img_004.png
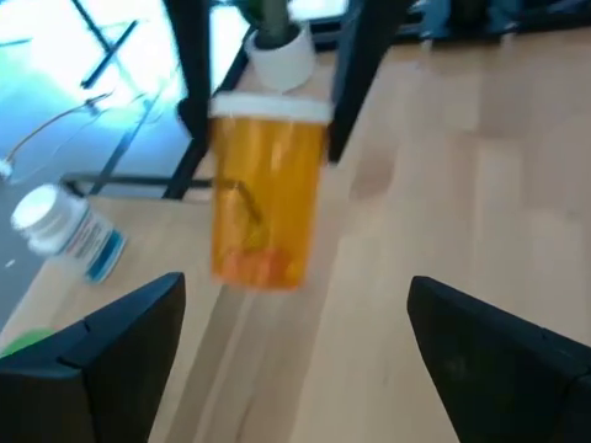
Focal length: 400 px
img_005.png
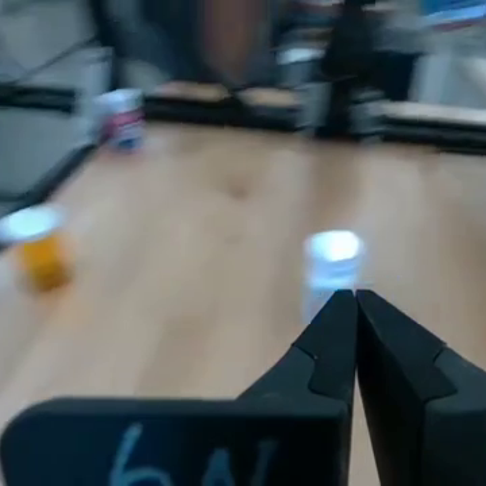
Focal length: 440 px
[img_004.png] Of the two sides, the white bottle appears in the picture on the left.
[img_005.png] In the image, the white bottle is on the right.
